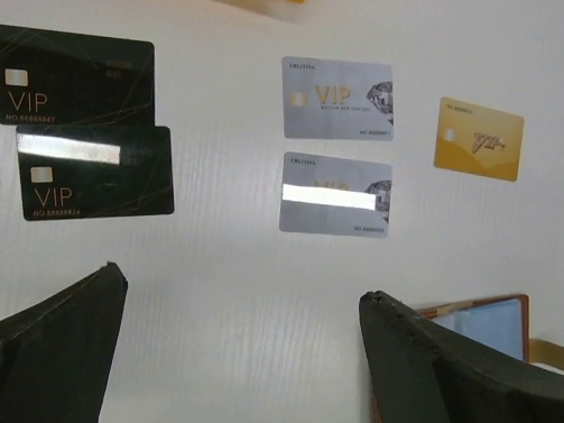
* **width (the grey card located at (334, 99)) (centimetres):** 5.3
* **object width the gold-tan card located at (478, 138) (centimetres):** 5.3
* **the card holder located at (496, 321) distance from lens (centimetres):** 34.9
